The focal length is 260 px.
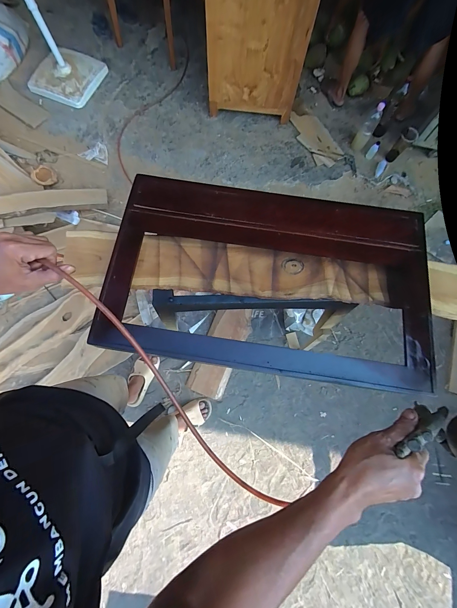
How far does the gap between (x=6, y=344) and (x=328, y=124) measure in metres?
2.10

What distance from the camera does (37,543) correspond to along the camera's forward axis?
0.641 ft

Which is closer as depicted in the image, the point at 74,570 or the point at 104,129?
the point at 74,570

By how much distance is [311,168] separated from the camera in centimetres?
149.0

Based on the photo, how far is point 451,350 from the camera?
1.43 m

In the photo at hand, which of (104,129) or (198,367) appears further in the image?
(104,129)

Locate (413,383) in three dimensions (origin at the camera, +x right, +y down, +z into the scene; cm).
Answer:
(39.1, 16.9, 55.4)

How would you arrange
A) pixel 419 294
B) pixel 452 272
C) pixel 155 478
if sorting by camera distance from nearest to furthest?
pixel 155 478 → pixel 419 294 → pixel 452 272

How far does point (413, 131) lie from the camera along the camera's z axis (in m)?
1.36

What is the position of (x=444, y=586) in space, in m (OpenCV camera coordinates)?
(0.933, 1.222, 1.131)

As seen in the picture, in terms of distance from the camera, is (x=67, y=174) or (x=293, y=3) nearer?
(x=293, y=3)

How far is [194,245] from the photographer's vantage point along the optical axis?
0.69m

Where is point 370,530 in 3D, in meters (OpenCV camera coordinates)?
(0.639, 1.022, 1.180)

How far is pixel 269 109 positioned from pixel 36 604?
1859mm

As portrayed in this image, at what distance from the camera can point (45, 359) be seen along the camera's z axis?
4.259 feet

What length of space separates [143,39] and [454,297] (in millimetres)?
2273

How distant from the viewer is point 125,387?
34.06 inches

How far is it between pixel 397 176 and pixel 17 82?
2277 mm

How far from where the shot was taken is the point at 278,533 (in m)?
0.32

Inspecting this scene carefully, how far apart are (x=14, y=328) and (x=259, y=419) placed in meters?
1.31

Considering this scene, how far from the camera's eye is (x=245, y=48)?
1186mm

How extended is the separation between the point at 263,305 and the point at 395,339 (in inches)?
41.53

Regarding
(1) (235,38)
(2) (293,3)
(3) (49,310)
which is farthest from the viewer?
(3) (49,310)
